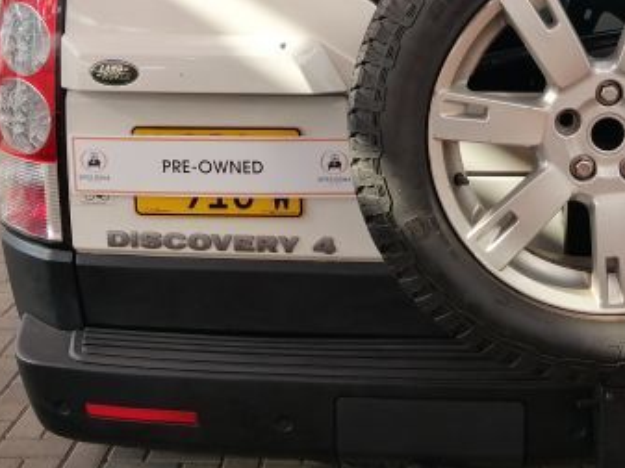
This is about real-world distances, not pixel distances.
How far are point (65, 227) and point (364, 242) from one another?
0.64 meters

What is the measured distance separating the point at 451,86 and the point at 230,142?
1.71 feet

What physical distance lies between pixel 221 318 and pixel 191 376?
0.44 feet

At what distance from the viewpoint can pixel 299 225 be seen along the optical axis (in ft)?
7.75

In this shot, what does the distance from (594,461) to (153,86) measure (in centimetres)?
119

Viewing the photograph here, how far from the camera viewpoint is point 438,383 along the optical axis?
234 centimetres

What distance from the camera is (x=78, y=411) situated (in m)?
2.52

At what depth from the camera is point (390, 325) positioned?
2398 millimetres

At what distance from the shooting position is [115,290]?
2478 mm

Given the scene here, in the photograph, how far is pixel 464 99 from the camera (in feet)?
6.62

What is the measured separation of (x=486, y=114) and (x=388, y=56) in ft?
0.68

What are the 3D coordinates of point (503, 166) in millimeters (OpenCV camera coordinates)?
(369, -130, 2161)

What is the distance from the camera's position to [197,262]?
2.42 metres

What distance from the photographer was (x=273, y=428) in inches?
95.7

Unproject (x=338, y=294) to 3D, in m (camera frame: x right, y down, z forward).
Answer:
(0.06, 0.12, 2.39)

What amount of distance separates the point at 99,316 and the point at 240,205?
0.42 metres

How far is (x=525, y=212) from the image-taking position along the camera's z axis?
205 cm

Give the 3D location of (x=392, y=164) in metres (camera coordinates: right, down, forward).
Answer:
(0.14, -0.13, 2.03)
